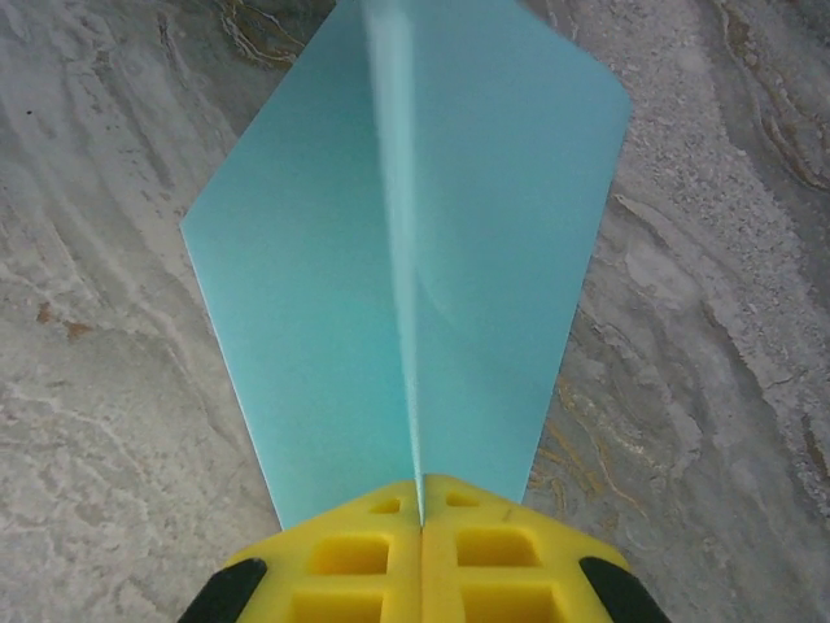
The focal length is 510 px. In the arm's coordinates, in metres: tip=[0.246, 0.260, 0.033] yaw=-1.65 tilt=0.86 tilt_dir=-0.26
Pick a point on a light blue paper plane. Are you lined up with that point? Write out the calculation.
Light blue paper plane: at (514, 117)
Where the gripper would land if lowered vertically: (405, 507)
Offset right in the picture ≈ 0.032 m
Offset up in the picture ≈ 0.107 m
Picture right, in the arm's axes = (cos(yaw), sin(yaw)) = (cos(-1.65), sin(-1.65)) = (-0.079, -0.997)
Picture up, in the arm's axes = (-sin(yaw), cos(yaw)) = (0.997, -0.079)
Move = offset right × picture right + offset up × picture up = 0.032 × (-0.079, -0.997) + 0.107 × (0.997, -0.079) = (0.104, -0.040) m
New position = tip + move = (0.246, 0.260) + (0.104, -0.040) = (0.350, 0.220) m
Length of the move = √(0.104² + (-0.040)²) = 0.111 m
Lined up (within 0.02 m)? 0.111 ≥ 0.02, so no
